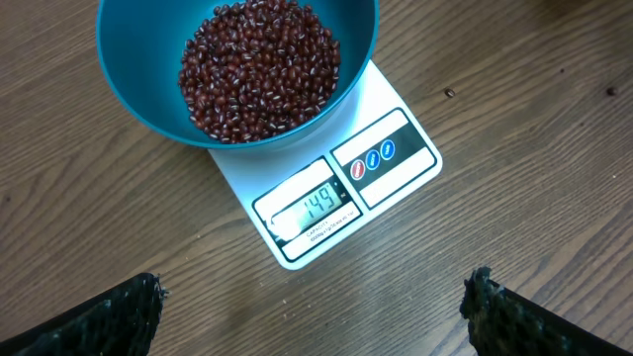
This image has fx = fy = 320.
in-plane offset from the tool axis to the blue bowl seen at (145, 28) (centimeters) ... left: 11.7 and up: 6.9
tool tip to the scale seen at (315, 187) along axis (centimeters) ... 15.1
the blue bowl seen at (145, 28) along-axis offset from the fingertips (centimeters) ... 16.9
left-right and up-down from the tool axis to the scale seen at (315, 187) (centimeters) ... left: 0.2 and down: 4.4
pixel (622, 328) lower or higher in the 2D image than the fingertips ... lower
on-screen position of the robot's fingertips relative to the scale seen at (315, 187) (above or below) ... below
